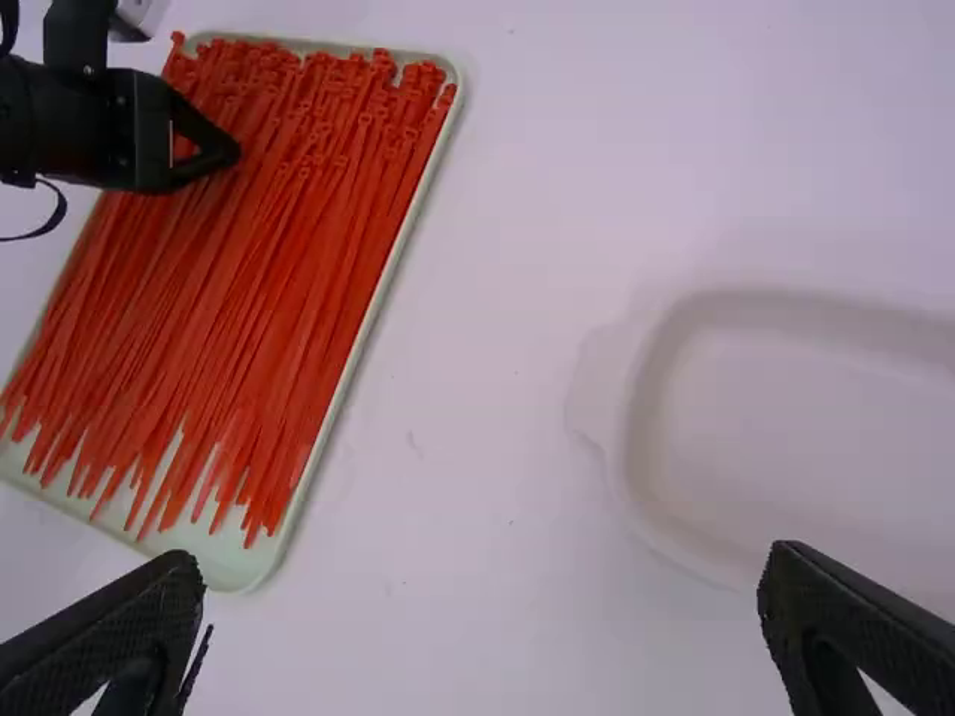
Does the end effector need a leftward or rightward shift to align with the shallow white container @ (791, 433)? right
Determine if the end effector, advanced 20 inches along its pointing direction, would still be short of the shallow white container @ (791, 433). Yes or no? no
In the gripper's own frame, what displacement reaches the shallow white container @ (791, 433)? 6.1 inches to the right, then 3.3 inches down, then 7.0 inches forward
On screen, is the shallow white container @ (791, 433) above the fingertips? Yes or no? yes
